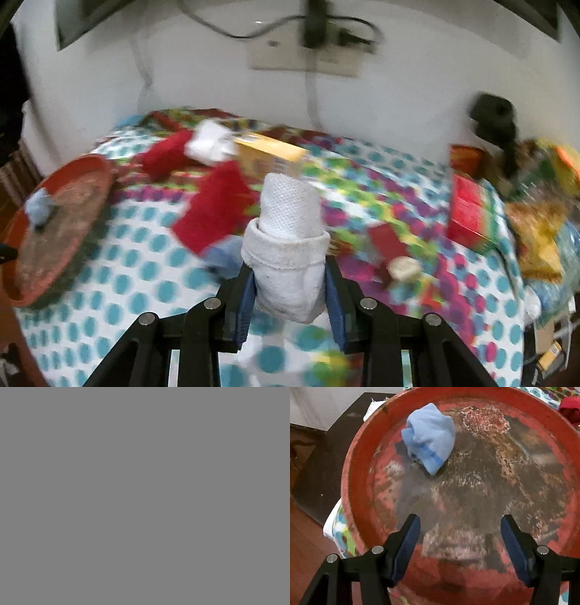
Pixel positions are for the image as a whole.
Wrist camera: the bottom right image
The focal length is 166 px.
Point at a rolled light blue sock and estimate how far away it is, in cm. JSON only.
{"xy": [429, 438], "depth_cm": 16.5}
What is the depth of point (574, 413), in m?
0.252
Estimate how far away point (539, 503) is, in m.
0.182
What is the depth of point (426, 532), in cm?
15.5
